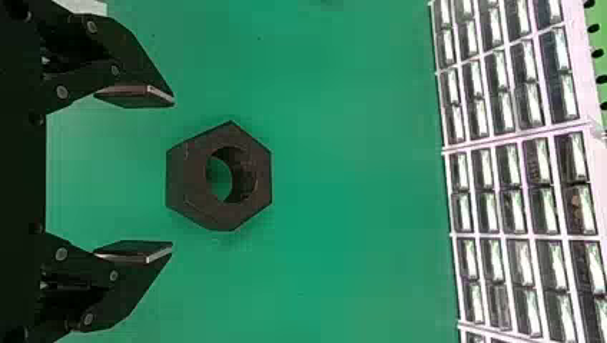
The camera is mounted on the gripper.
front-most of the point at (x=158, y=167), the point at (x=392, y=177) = the point at (x=158, y=167)
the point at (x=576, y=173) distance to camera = 450 mm
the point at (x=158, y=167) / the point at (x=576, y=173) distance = 560 mm
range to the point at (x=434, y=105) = 620 mm
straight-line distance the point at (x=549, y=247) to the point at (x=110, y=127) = 606 mm
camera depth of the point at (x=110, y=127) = 268 mm
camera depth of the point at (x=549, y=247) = 474 mm
